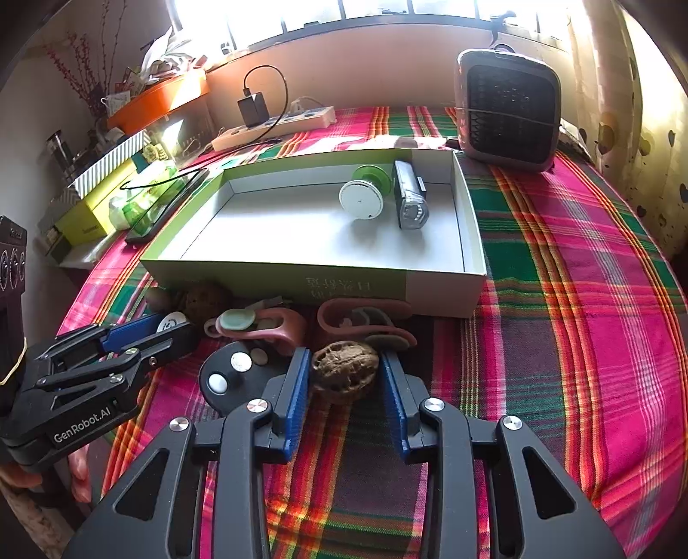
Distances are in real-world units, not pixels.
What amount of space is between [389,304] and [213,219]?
214 mm

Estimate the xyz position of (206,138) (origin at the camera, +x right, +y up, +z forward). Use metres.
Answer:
(-0.348, 0.386, 0.536)

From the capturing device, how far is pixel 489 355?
118 mm

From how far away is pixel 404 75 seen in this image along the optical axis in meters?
0.399

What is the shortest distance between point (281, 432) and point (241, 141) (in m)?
0.519

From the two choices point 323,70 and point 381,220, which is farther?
point 323,70

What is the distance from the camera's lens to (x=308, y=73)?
0.437m

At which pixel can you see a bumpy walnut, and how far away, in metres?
[344, 370], 0.105 metres

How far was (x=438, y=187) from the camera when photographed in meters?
0.211

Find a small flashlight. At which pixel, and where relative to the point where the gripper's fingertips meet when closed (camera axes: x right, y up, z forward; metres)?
[411,202], offset (0.044, 0.093, 0.035)

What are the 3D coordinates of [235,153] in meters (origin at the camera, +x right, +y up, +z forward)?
(-0.190, 0.240, 0.401)

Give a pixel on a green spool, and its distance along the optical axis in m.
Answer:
(366,189), 0.175 m

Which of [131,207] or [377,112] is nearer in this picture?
[131,207]

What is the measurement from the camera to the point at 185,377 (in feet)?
0.456

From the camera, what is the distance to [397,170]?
7.36 inches

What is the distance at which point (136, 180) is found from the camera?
12.32 inches

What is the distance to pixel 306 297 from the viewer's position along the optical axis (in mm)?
145

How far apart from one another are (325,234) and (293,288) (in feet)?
0.224

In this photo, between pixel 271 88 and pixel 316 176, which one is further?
pixel 271 88

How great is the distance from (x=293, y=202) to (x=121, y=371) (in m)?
0.198
